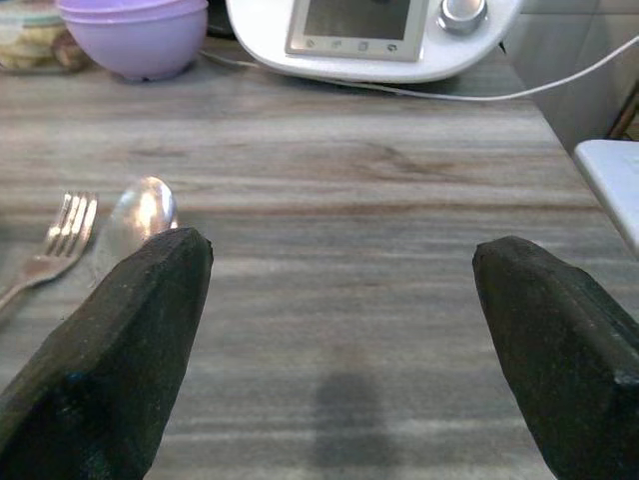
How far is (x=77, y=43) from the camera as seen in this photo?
44.2 cm

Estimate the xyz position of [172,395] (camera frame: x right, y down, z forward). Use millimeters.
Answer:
(-28, 30, 76)

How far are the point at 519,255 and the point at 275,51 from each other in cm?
34.6

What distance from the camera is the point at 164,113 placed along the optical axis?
349mm

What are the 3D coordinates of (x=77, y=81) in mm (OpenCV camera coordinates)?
(-258, -163, 429)

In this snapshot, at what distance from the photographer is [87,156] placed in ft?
0.95

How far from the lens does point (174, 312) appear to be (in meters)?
0.08

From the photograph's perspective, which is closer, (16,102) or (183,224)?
(183,224)

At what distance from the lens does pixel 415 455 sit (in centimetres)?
12.7

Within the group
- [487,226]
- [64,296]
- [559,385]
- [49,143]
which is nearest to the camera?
[559,385]

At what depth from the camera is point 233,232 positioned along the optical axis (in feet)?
0.71

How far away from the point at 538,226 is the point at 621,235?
0.167 ft

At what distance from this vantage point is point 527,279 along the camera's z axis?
7.7cm

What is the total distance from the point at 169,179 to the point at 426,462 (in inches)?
8.51

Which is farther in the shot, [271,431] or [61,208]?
[61,208]

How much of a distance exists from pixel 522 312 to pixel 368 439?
0.08 meters

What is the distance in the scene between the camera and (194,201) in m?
0.24

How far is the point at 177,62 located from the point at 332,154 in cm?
23.4

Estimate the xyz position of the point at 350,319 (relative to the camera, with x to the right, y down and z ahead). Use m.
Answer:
(0.013, 0.035, 0.169)

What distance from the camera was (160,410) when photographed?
71 mm

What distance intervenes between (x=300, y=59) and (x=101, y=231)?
237 mm

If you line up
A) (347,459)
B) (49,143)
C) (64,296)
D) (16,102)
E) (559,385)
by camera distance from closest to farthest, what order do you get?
(559,385) < (347,459) < (64,296) < (49,143) < (16,102)

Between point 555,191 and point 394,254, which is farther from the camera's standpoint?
point 555,191
